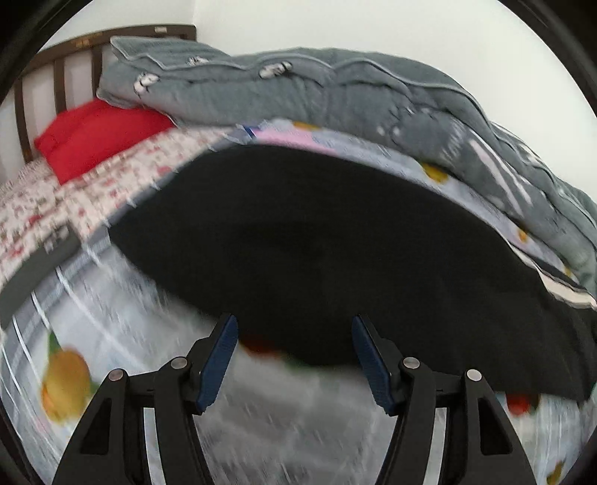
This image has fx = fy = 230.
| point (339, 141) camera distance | 35 cm. |
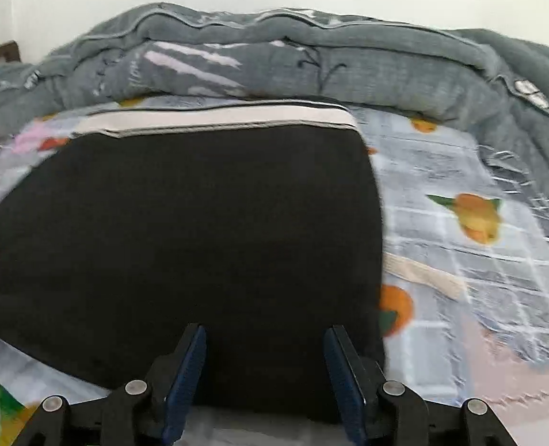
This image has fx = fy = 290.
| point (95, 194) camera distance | 18 cm. |
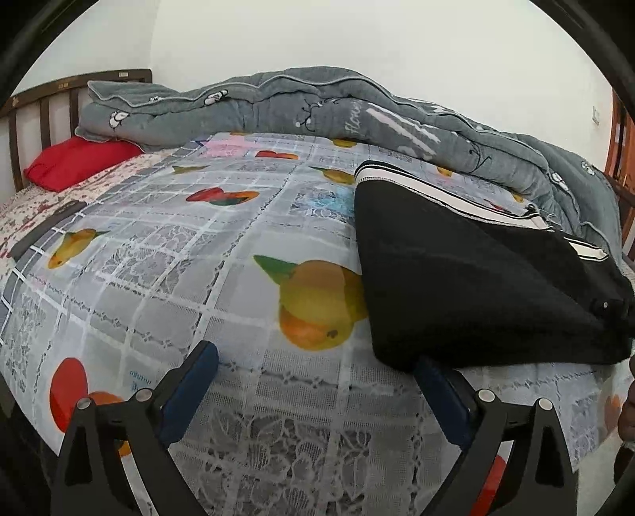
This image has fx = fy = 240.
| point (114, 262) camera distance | 14 cm. |
